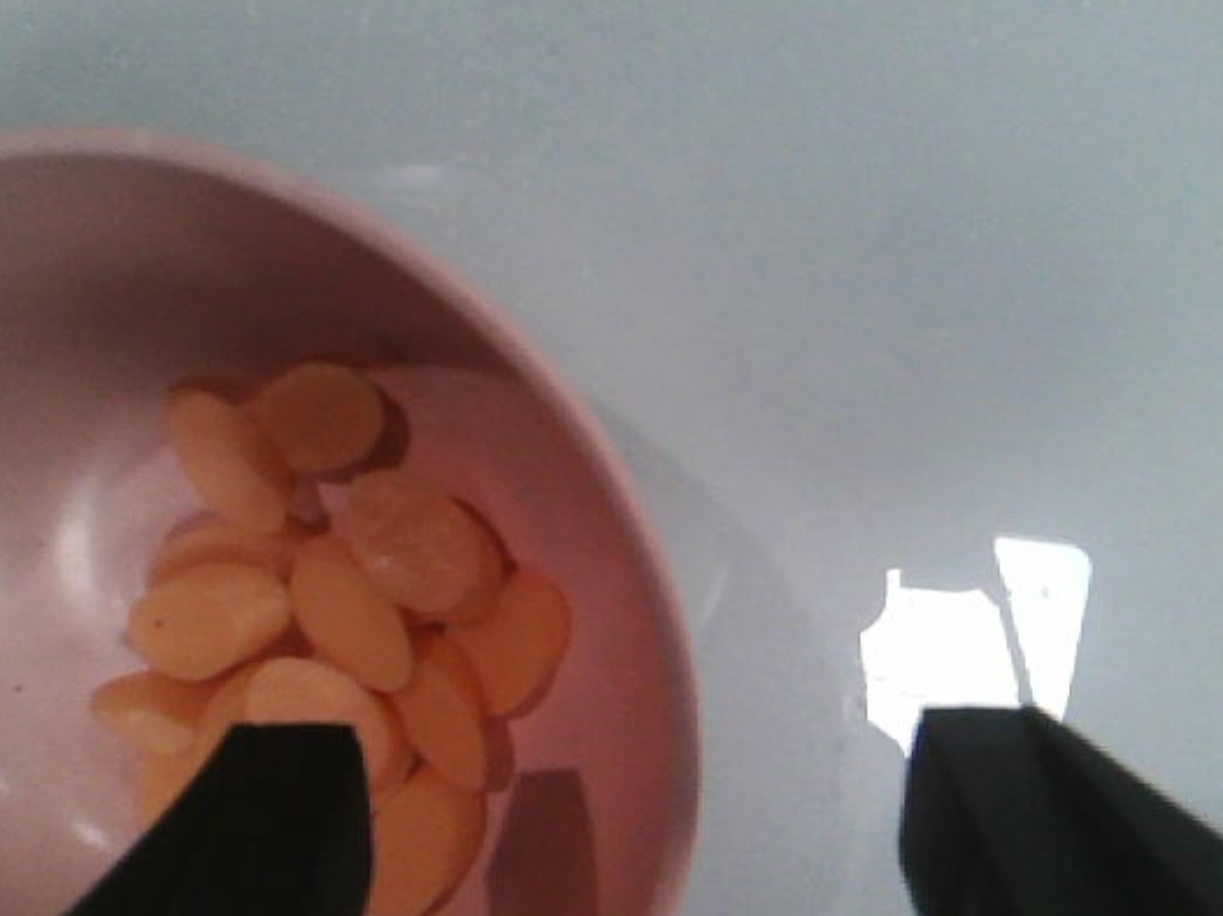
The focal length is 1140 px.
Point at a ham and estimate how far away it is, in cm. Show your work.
Pixel: (340, 612)
Edge pixels: (296, 568), (406, 678)
Span in pixels = √((406 - 296)² + (678 - 568)²) = 156 px
Physical span ≈ 2.5 cm
Distance = focal length × physical span / span in pixels = 1140 × 2.5 / 156 = 18.3 cm
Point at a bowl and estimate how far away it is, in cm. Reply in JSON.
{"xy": [12, 424], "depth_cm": 16.9}
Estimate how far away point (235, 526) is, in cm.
18.2
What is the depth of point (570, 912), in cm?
15.8
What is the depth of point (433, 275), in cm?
14.9
